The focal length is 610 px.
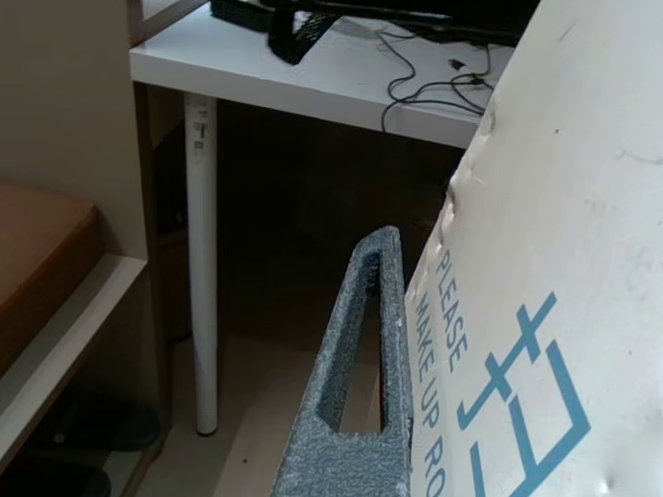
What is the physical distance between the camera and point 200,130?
0.770 m

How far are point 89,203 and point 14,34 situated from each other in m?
0.210

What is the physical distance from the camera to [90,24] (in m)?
0.684

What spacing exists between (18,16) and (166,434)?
704 millimetres

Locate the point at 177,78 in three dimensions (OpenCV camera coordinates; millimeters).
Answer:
(-170, -188, 701)

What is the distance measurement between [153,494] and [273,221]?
0.836 metres

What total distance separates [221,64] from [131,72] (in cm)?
10.1

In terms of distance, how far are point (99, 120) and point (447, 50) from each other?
1.505ft

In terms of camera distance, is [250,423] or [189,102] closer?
[189,102]

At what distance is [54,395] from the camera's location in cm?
67.3

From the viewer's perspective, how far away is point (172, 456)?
1.080 meters

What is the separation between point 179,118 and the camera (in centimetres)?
84.5

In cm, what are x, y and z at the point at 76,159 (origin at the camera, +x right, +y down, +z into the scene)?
(-31.4, -10.9, 78.7)

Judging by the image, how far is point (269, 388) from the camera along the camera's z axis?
4.020 feet

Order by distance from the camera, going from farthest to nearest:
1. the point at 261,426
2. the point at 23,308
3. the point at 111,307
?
1. the point at 261,426
2. the point at 111,307
3. the point at 23,308

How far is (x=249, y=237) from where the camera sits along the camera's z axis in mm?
1625

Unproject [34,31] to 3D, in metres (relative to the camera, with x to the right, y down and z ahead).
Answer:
(-0.323, -0.237, 0.701)

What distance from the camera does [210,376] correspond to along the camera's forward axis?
1.032 m

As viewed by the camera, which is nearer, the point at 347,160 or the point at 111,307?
the point at 111,307

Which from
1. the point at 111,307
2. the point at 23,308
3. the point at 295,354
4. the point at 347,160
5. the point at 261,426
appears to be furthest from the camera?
the point at 347,160

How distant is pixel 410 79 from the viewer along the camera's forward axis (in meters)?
0.742

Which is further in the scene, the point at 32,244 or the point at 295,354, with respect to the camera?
the point at 295,354

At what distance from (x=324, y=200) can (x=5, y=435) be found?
1121 mm
